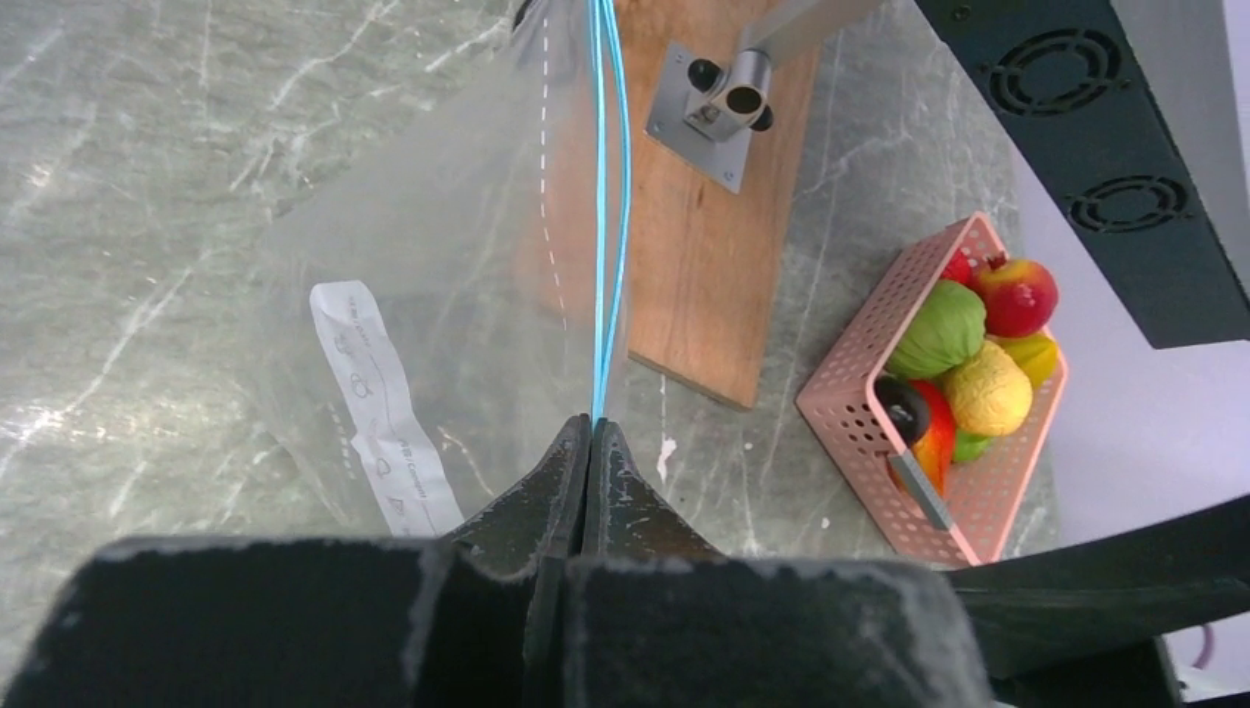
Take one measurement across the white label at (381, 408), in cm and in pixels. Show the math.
Physical size: about 3.4 cm
Opposite edges: (353, 420), (410, 397)
Apparent size = sqrt((410 - 353)^2 + (420 - 397)^2) = 61 px
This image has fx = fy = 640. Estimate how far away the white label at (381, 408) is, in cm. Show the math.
Depth = focal length * physical size / apparent size = 640 * 3.4 / 61 = 35.7 cm
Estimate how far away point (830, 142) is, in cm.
65.0
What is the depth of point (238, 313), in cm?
33.5
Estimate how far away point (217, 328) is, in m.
0.33
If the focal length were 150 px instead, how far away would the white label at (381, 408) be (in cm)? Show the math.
Depth = focal length * physical size / apparent size = 150 * 3.4 / 61 = 8.4 cm
